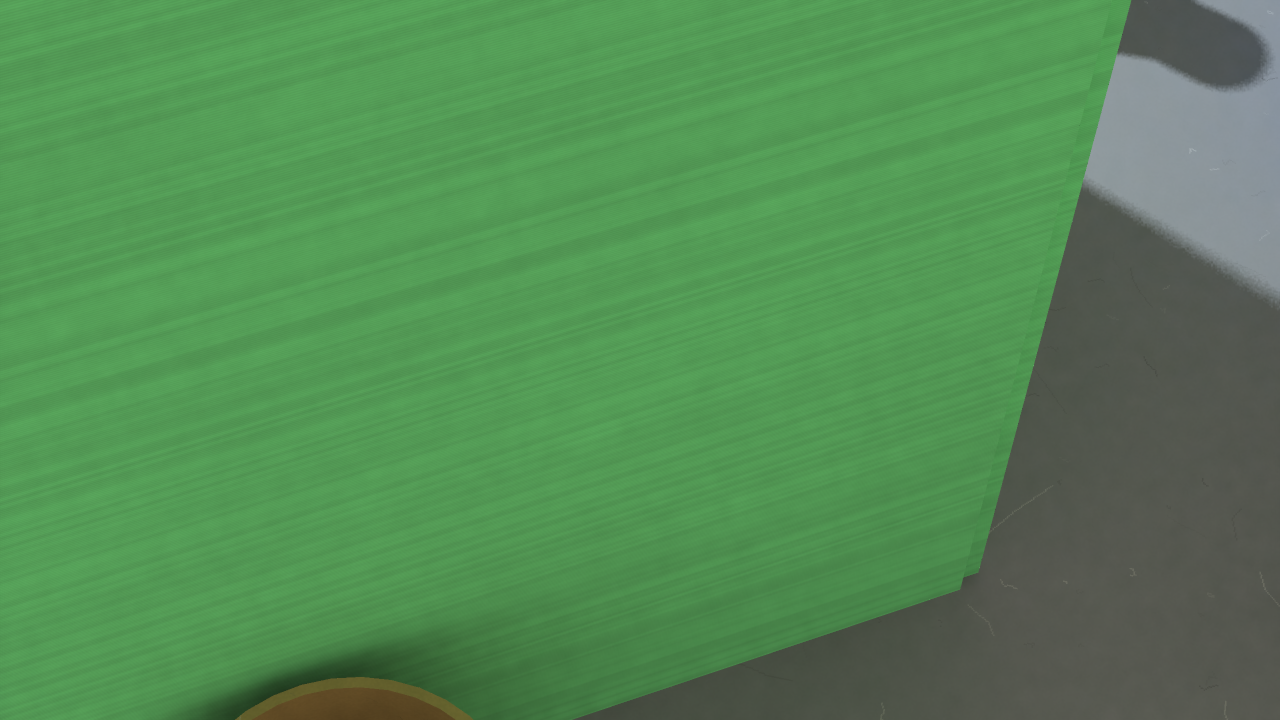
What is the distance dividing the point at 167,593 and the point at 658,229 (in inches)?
6.04

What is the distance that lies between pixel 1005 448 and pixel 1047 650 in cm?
8.1

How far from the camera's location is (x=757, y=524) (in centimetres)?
68.8

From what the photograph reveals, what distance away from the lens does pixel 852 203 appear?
0.576 m

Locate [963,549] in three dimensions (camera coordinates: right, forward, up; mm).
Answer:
(97, 750, -57)

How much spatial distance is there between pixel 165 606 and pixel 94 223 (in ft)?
0.498

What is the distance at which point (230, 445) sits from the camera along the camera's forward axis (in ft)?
1.848

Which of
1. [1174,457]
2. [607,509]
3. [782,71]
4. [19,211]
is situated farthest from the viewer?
[1174,457]

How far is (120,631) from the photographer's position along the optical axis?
2.003 feet

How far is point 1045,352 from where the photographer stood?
0.823m

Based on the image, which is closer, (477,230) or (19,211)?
(19,211)

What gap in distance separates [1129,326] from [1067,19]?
0.969ft

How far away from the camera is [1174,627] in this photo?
767 mm

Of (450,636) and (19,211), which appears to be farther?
(450,636)

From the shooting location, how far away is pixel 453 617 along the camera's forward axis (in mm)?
667

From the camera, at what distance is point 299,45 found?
1.526 feet

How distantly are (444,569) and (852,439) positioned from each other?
0.115m

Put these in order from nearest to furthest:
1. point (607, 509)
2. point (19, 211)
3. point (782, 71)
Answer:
point (19, 211), point (782, 71), point (607, 509)

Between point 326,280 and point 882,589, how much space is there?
278 millimetres

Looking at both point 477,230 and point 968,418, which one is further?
point 968,418

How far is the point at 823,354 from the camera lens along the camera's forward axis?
627mm

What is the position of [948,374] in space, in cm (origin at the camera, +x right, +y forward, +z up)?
(8.1, 65.9, -0.4)

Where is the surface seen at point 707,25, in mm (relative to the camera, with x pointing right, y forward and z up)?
(14, 504, 67)
